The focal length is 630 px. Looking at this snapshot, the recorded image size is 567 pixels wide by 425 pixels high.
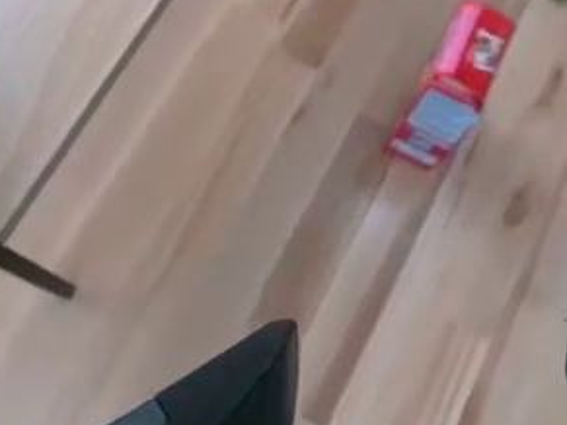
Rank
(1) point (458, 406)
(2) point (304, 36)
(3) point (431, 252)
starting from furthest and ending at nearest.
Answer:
(2) point (304, 36) > (3) point (431, 252) > (1) point (458, 406)

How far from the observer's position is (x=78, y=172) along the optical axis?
1.623ft

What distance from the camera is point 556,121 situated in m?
0.523

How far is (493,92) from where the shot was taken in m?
0.528

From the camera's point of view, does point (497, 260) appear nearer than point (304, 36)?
Yes

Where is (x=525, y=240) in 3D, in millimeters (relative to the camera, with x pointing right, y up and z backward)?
(198, -23, -495)

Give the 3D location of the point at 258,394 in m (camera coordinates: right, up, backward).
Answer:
(-0.003, -0.023, -0.081)

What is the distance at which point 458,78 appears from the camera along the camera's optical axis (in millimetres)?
386

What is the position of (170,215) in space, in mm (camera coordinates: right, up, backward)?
(-82, -3, -489)

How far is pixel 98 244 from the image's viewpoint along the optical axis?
1.580ft

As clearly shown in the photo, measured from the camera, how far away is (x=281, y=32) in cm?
53.3

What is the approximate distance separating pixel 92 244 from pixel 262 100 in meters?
0.168

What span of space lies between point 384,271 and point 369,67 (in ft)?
0.568

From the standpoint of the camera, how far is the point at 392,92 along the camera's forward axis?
1.716ft

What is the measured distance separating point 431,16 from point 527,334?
283 mm

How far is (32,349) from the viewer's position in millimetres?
461

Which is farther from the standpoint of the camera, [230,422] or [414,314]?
[414,314]

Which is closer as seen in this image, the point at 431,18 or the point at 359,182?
the point at 359,182

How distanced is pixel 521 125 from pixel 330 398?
0.278m

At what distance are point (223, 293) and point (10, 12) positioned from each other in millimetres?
222

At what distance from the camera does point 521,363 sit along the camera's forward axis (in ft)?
1.538

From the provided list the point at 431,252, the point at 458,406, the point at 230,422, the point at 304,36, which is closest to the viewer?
the point at 230,422

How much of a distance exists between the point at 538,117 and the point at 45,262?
1.334 ft
